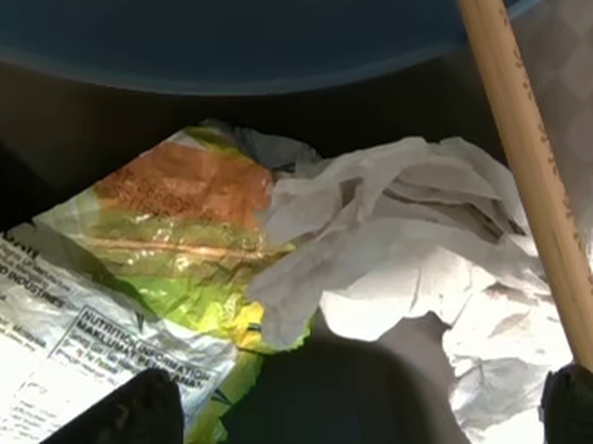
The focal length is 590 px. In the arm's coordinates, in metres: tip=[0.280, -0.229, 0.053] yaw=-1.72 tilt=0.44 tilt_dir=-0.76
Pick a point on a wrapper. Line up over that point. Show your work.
Wrapper: pixel (46, 298)
Going straight down, the gripper lands at: (315, 334)
Error right in the picture ≈ -0.054 m
Error up in the picture ≈ 0.008 m
Picture right, in the arm's axes = (cos(yaw), sin(yaw)) = (cos(-1.72), sin(-1.72)) = (-0.149, -0.989)
Picture up, in the arm's axes = (-sin(yaw), cos(yaw)) = (0.989, -0.149)
Move = error right · picture right + error up · picture up = -0.054 · (-0.149, -0.989) + 0.008 · (0.989, -0.149) = (0.016, 0.052) m
New position = tip + move = (0.280, -0.229) + (0.016, 0.052) = (0.296, -0.177) m
Distance to move = √(0.016² + 0.052²) = 0.054 m
Lined up already (within 0.02 m)? 0.054 ≥ 0.02, so no
